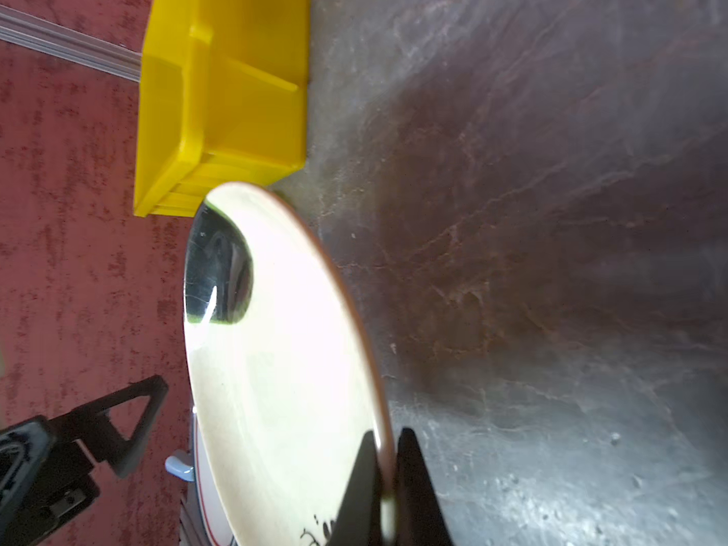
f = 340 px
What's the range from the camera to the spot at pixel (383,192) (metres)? 0.220 metres
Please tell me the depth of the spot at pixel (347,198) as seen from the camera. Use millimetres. 253 millimetres
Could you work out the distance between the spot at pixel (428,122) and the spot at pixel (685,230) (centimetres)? 12.7 centimetres
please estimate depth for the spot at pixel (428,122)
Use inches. 7.4 inches
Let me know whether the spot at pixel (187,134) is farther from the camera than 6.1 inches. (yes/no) yes
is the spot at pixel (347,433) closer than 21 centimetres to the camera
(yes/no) yes
